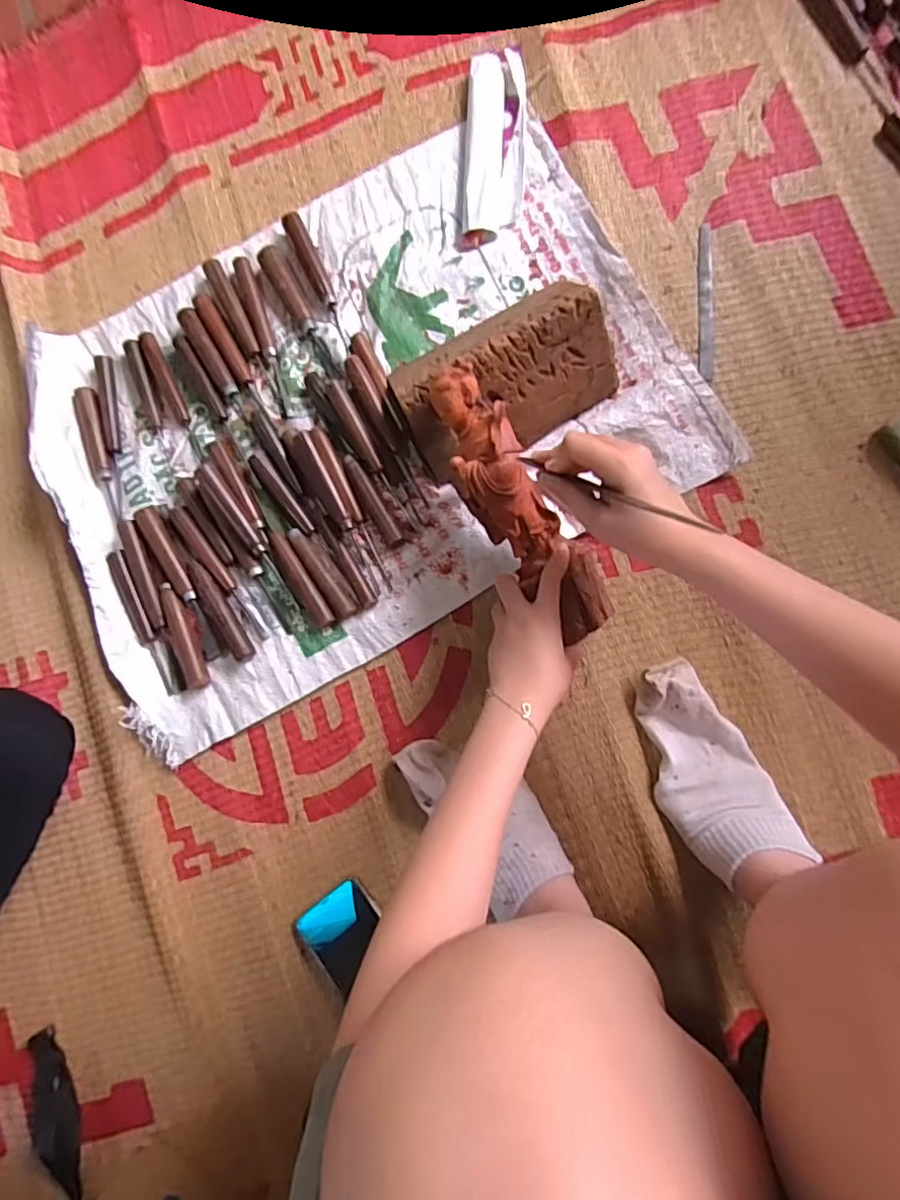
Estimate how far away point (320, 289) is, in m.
0.621
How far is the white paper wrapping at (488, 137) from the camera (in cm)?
61.9
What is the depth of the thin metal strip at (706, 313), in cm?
59.5
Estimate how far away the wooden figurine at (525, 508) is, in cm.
52.3
